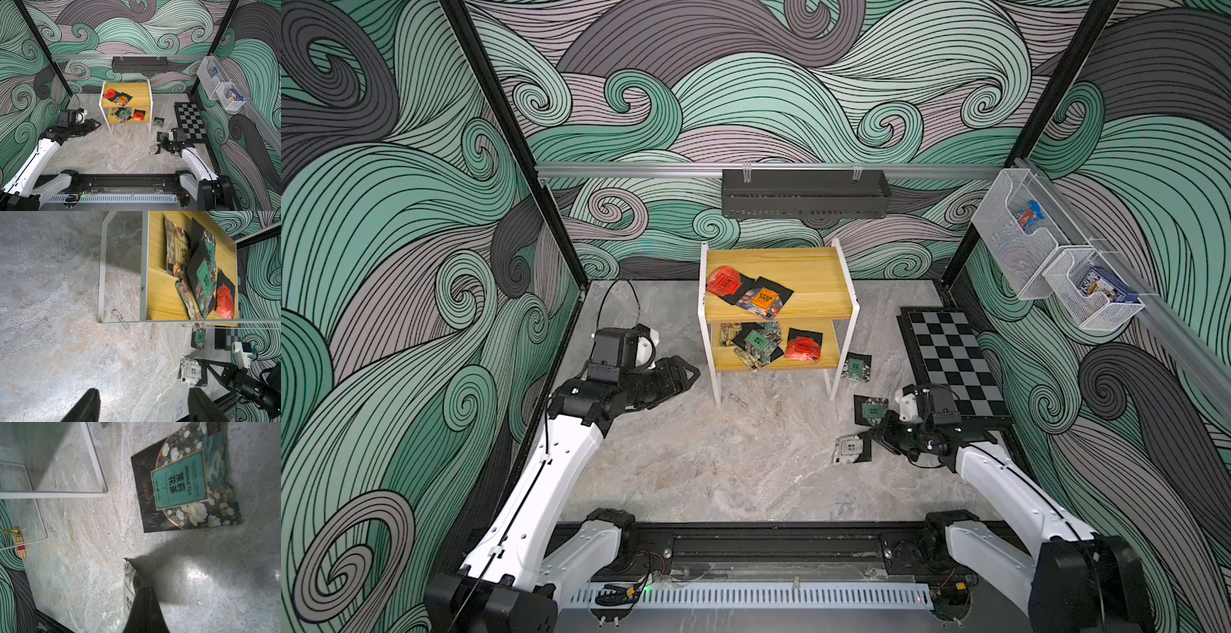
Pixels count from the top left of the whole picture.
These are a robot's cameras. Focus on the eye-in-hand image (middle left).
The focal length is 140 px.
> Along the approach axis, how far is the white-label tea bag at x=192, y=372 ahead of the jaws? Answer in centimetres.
Roughly 26.5 cm.
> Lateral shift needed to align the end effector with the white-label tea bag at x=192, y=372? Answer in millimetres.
That's 156 mm to the right.
